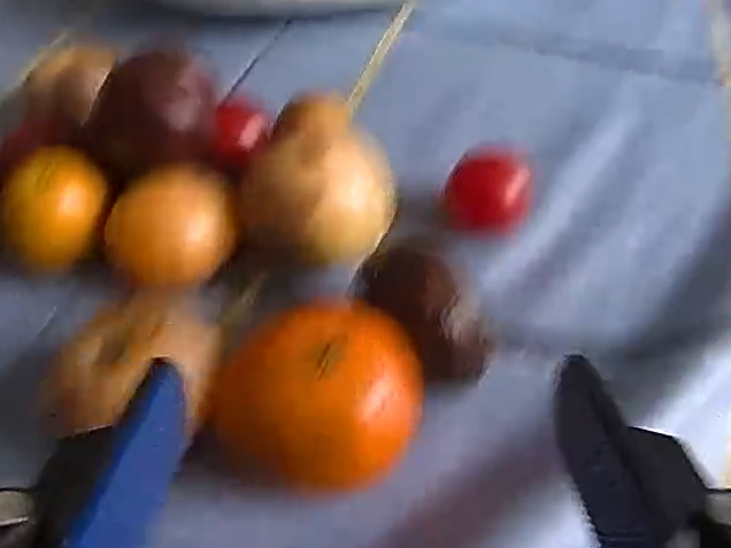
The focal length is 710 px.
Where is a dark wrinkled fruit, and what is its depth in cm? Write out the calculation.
Location: (404, 279)
Edge pixels: (380, 252), (481, 374)
Size in pixels = sqrt((481 - 380)^2 + (374 - 252)^2) = 158 px
Actual size: about 4.1 cm
Distance = focal length * actual size / size in pixels = 710 * 4.1 / 158 = 18.4 cm
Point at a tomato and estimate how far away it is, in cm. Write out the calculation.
Location: (493, 186)
Edge pixels: (444, 187), (532, 193)
Size in pixels = sqrt((532 - 444)^2 + (193 - 187)^2) = 88 px
Actual size: about 2.8 cm
Distance = focal length * actual size / size in pixels = 710 * 2.8 / 88 = 22.6 cm
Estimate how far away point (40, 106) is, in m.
0.242
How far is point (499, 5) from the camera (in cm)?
34.0
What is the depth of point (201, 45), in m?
0.313
